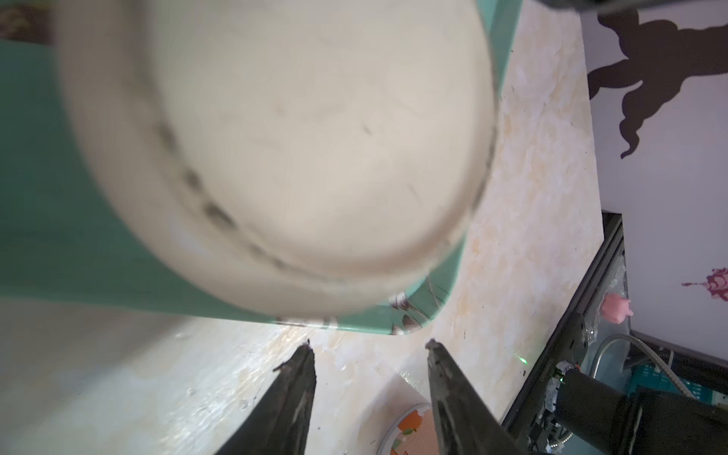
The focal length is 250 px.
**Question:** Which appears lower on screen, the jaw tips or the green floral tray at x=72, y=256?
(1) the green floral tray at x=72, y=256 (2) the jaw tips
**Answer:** 2

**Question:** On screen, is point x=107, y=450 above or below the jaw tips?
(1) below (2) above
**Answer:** 1

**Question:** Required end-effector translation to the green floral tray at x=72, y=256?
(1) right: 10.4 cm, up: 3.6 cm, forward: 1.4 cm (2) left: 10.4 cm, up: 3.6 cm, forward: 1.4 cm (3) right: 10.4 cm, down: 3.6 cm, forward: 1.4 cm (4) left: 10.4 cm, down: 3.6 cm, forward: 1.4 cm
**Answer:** 2

